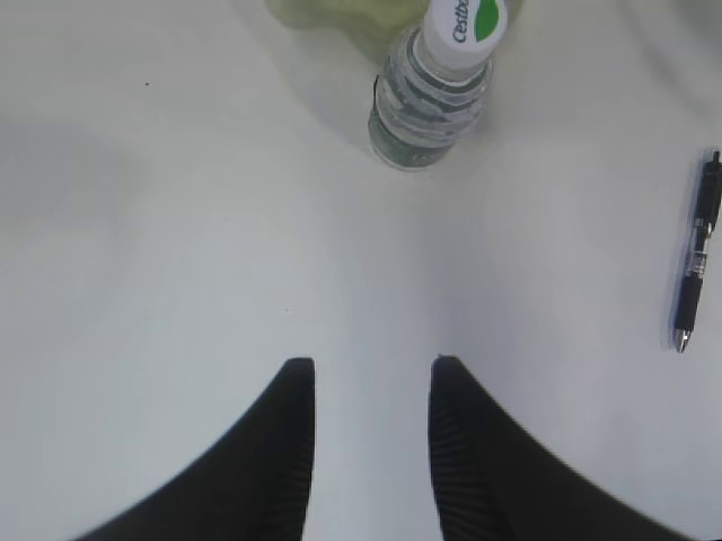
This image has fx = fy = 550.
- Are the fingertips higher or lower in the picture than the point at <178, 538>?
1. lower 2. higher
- 2
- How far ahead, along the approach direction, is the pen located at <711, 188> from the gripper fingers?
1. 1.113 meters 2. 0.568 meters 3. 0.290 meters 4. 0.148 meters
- 3
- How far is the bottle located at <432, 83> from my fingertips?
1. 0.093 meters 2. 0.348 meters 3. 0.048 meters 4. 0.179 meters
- 4
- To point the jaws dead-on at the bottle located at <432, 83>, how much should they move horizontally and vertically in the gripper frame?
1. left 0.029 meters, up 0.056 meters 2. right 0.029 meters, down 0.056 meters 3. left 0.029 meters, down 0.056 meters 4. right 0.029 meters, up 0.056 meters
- 4
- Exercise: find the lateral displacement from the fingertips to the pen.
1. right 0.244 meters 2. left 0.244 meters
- 1
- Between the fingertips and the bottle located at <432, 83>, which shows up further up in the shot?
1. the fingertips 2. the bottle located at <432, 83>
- 2
